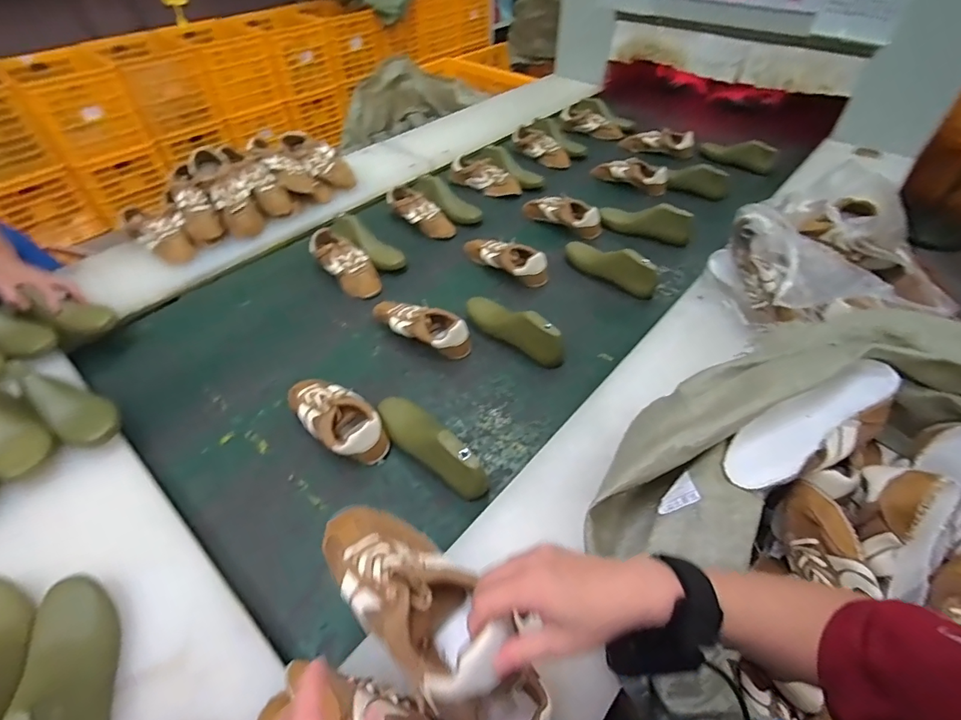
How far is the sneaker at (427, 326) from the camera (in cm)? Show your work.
Edges: (375, 305), (470, 350)
Actual size parallel to the image plane ≈ 21.1 cm
Size in the image = √((470 - 375)² + (350 - 305)²) = 105 px
Focal length ≈ 460 px
Depth = focal length × actual size / size in the image = 460 × 21.1 / 105 = 92.4 cm
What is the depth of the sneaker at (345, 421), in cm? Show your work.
Edges: (295, 383), (385, 457)
Actual size parallel to the image plane ≈ 19.6 cm
Size in the image = √((385 - 295)² + (457 - 383)²) = 117 px
Depth = focal length × actual size / size in the image = 460 × 19.6 / 117 = 77.1 cm
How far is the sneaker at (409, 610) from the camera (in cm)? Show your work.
Edges: (325, 526), (451, 674)
Actual size parallel to the image plane ≈ 16.9 cm
Size in the image = √((451 - 325)² + (674 - 526)²) = 194 px
Depth = focal length × actual size / size in the image = 460 × 16.9 / 194 = 40.1 cm
